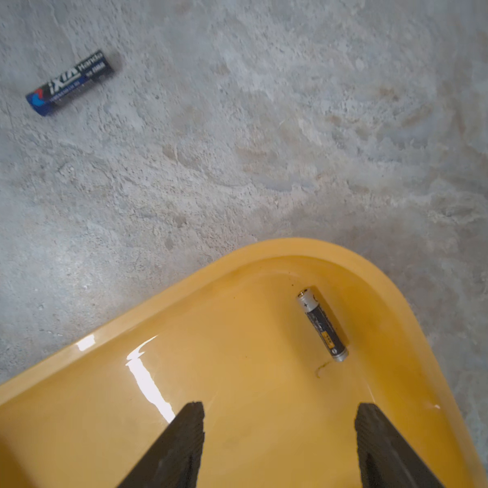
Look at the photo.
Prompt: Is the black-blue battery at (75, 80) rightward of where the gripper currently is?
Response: no

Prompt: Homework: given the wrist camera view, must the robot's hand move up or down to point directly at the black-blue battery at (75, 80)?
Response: up

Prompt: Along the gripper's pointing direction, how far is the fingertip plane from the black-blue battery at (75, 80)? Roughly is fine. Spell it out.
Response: ten centimetres

